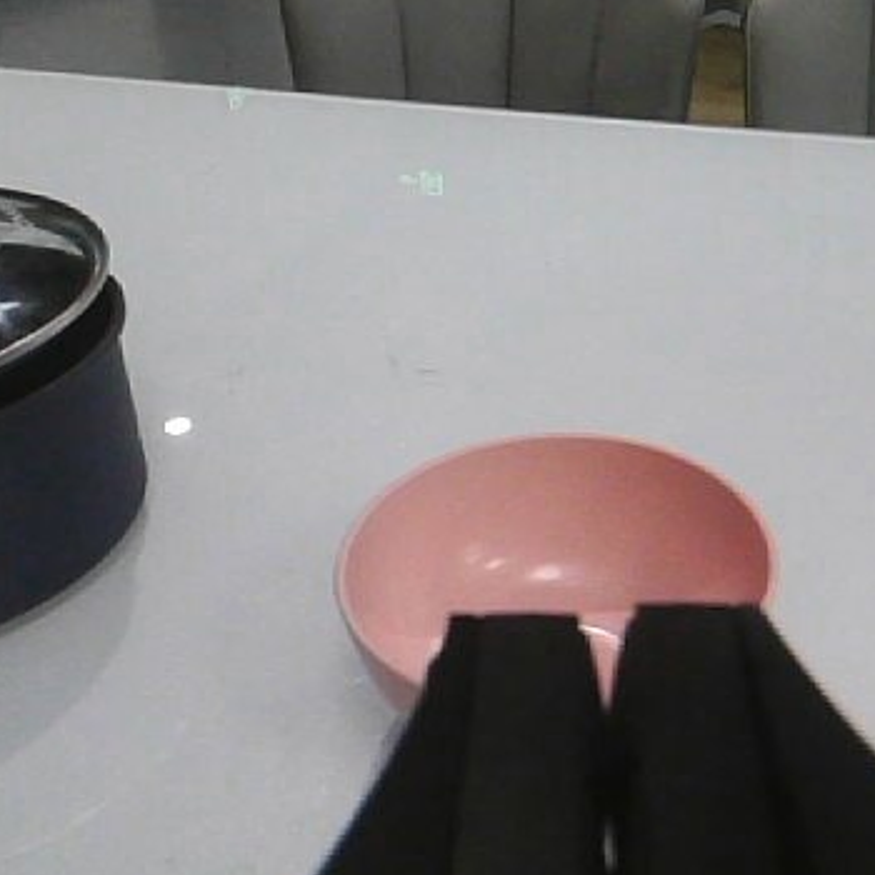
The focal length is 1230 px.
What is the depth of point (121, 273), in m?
0.702
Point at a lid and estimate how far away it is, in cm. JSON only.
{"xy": [3, 268], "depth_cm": 47.5}
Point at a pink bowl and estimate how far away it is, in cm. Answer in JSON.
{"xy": [576, 526], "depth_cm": 43.5}
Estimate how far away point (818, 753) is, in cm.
8.8
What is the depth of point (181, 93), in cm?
99.3
